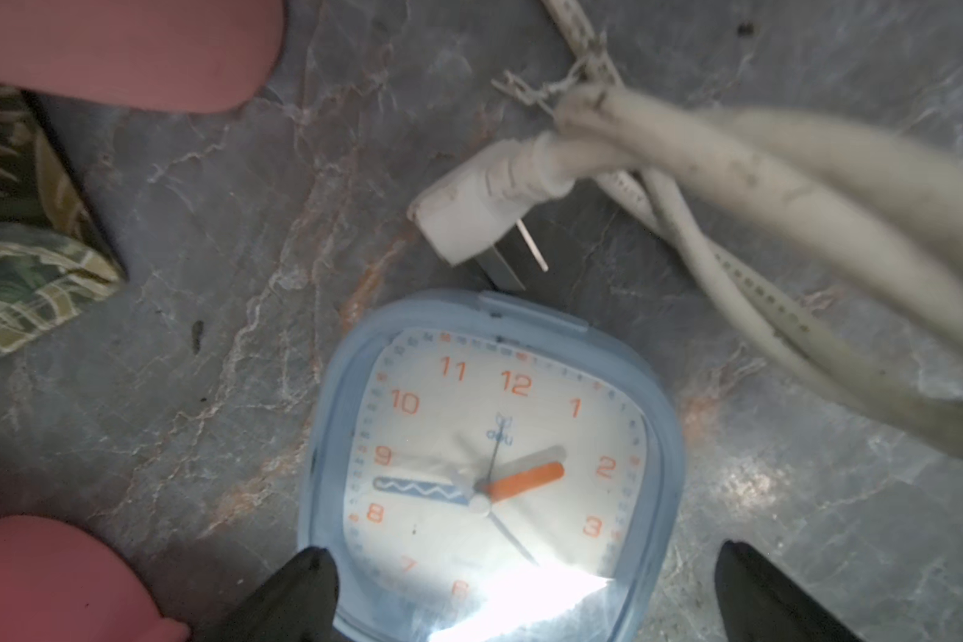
In the tool frame, what is the left/right and up/down move toward the white plug near (467, 210)?
=> 0.5 inches left, 2.8 inches up
Left/right offset of the light blue square alarm clock near (495, 474) with respect to the end effector?
=> 0.3 inches left
I'm the arm. In my wrist camera, how far is the light blue square alarm clock near (495, 474) above or below where I'm pointing?
=> 0.4 inches up
how far is the light blue square alarm clock near (495, 474) in front of gripper along the direction its pointing
=> 0.7 inches
If the hand keeps moving straight where it points, how far until the fingertips are level with the white plug near (467, 210)?
=> 1.2 inches
